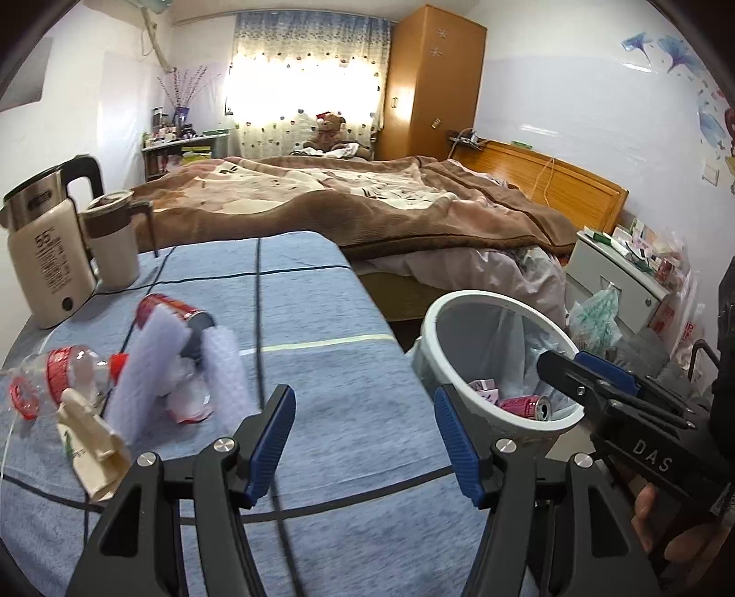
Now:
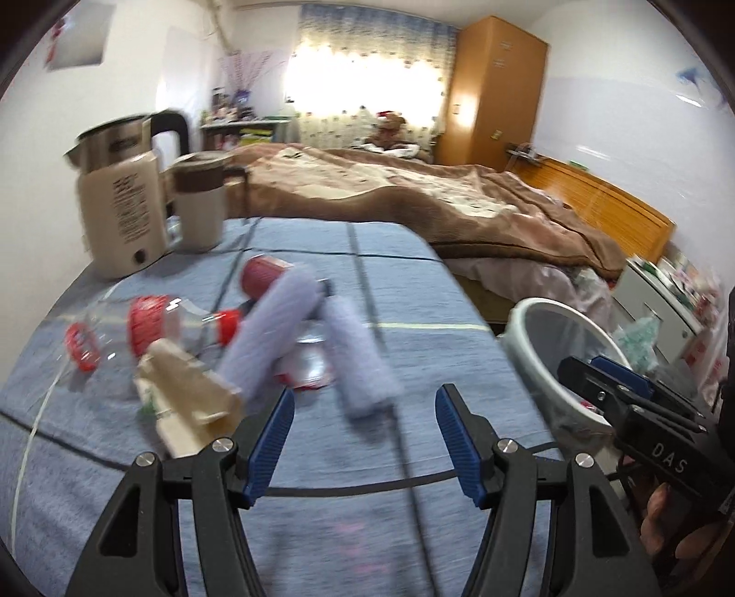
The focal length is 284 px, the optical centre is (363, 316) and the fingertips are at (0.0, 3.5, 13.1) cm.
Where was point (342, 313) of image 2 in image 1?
[216, 345]
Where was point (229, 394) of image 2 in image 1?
[109, 435]
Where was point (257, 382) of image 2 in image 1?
[138, 421]
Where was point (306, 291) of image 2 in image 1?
[171, 330]
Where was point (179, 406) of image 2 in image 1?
[88, 445]
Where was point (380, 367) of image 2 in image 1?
[245, 398]
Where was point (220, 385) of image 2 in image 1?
[104, 427]
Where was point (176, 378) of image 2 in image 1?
[81, 422]
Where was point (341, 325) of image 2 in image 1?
[212, 358]
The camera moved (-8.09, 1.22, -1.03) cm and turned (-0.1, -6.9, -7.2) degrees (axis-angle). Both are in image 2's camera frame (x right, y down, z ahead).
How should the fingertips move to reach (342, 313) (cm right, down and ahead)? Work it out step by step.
Same point in image 1: (216, 345)
Lens distortion: too large to triangulate
Depth: about 23.5 cm
Right of the camera = (x - centre x) * depth / focal length = (342 - 363) * 23.5 / 284 = -1.7 cm
Down from the camera = (y - centre y) * depth / focal length = (313 - 316) * 23.5 / 284 = -0.2 cm
Offset = (right, down, depth) - fingertips = (-1.7, -0.2, 23.5) - (0.0, 3.5, 13.1) = (-1.7, -3.7, 10.4) cm
Between the fingers? no
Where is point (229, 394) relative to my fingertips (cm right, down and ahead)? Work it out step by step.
Same point in image 1: (109, 435)
Lens distortion: too large to triangulate
Depth: about 14.2 cm
Right of the camera: about -7.5 cm
Down from the camera: about 4.4 cm
Offset = (right, down, depth) - fingertips = (-7.5, 4.4, 14.2) - (0.0, 3.5, 13.1) = (-7.5, 0.9, 1.1) cm
Between the fingers? no
